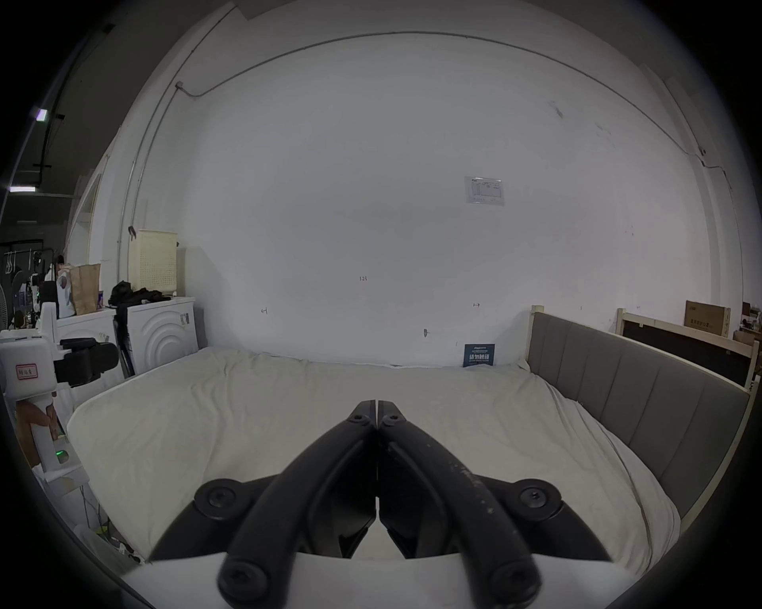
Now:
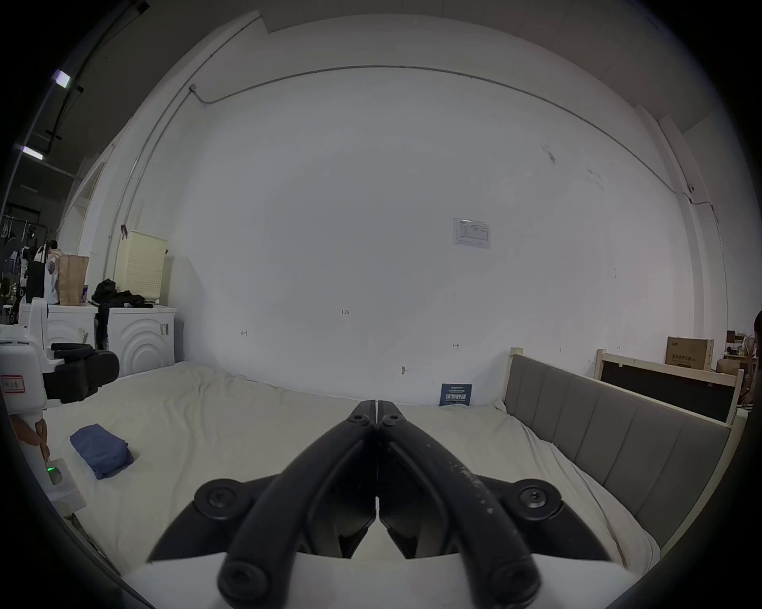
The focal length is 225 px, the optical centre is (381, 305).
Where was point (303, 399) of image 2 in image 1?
[328, 369]
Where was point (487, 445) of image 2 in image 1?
[513, 403]
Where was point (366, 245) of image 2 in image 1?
[378, 210]
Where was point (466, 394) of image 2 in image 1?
[489, 354]
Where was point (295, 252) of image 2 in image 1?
[306, 225]
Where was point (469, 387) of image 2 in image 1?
[492, 346]
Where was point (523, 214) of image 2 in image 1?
[535, 170]
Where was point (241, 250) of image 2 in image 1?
[252, 231]
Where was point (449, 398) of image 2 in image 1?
[472, 358]
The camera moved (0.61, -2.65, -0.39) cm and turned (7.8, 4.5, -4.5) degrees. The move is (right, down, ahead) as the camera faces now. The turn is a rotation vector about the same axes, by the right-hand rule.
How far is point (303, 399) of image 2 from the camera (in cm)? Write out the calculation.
In image 1: (328, 369)
Lens distortion: too large to triangulate
Depth by eye ≈ 101.2 cm
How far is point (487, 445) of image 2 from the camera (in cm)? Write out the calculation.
In image 1: (513, 403)
Lens distortion: too large to triangulate
Depth by eye ≈ 67.2 cm
